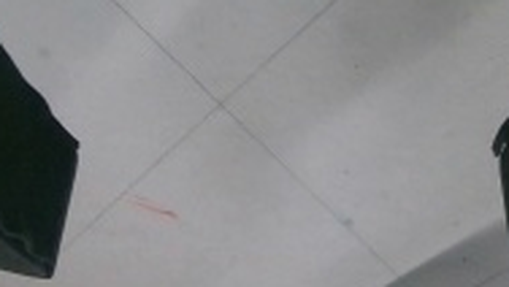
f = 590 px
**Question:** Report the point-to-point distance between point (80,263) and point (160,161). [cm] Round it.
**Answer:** 5

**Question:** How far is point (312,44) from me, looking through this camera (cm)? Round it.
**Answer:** 15

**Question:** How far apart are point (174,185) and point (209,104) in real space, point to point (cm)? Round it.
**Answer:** 3

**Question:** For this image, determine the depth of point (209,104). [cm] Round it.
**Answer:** 16

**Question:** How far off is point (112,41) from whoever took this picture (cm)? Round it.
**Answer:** 16

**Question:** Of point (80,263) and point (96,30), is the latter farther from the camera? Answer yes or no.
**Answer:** no

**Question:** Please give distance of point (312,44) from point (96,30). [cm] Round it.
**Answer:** 6

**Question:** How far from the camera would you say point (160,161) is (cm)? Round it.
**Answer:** 17

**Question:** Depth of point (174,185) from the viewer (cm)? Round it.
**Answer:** 18

